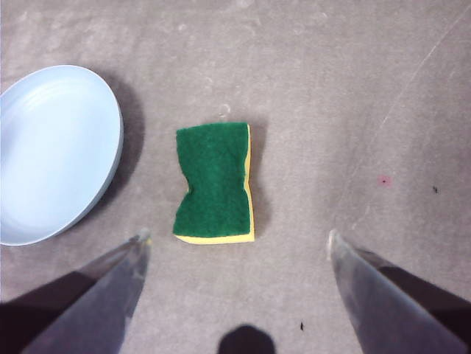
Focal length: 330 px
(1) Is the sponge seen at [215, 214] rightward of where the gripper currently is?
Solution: nope
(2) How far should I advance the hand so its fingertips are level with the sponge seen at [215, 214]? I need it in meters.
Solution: Something like 0.120m.
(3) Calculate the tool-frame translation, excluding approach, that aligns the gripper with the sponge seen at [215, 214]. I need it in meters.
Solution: Move the gripper 0.020m left and 0.051m down.
